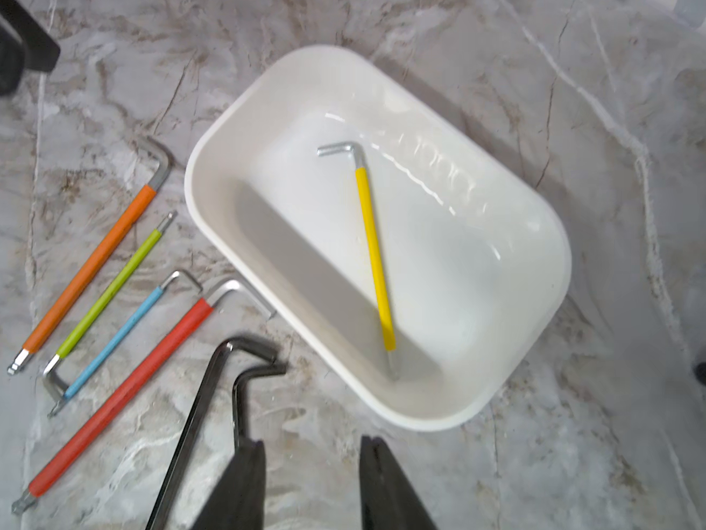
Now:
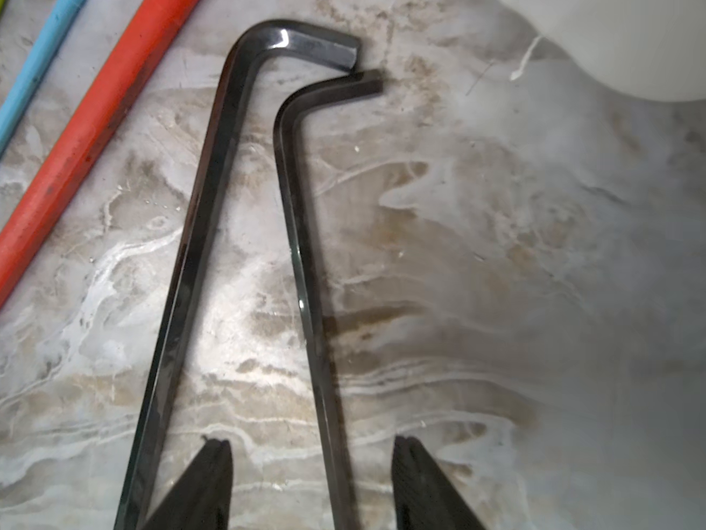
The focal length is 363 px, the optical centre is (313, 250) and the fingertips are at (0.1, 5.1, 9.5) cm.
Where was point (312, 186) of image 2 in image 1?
[249, 416]
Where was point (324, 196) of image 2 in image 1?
[255, 421]
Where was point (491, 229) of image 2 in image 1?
[334, 446]
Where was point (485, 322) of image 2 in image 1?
[331, 498]
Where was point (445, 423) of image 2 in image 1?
out of view
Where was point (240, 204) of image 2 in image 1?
[212, 422]
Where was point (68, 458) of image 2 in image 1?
out of view
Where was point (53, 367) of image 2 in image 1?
[86, 515]
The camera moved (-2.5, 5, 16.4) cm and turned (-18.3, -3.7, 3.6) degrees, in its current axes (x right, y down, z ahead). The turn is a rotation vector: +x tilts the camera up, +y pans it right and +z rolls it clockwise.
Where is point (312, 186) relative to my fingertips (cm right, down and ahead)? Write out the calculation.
Match in image 1: (249, 416)
Lens distortion: small, but non-square pixels can throw off triangulation
Estimated depth ≈ 14.0 cm
Right of the camera ≈ 0.0 cm
Down from the camera ≈ -2.3 cm
Offset = (right, down, depth) - fingertips = (0.0, -2.3, 14.0) - (0.1, 5.1, 9.5) = (-0.1, -7.4, 4.5) cm
If I closed now, would that point be between the fingertips? no
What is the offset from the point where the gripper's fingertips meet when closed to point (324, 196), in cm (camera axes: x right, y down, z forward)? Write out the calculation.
Match in image 1: (255, 421)
Lens distortion: small, but non-square pixels can throw off triangulation
Estimated depth ≈ 13.9 cm
Right of the camera ≈ 0.4 cm
Down from the camera ≈ -1.9 cm
Offset = (right, down, depth) - fingertips = (0.4, -1.9, 13.9) - (0.1, 5.1, 9.5) = (0.3, -7.0, 4.4) cm
If I closed now, would that point be between the fingertips? no
